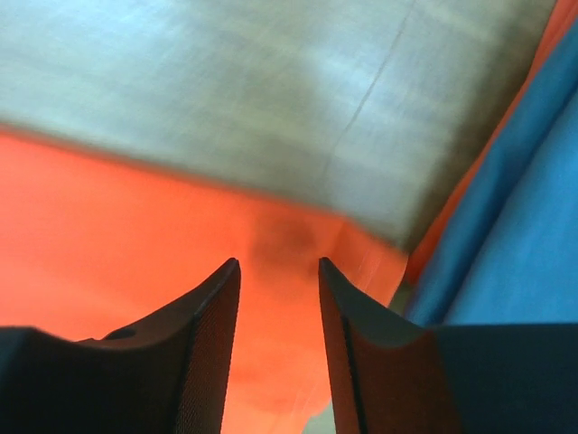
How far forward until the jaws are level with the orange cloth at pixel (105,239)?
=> Looks like 1.5cm.
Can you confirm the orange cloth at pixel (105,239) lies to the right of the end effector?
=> no
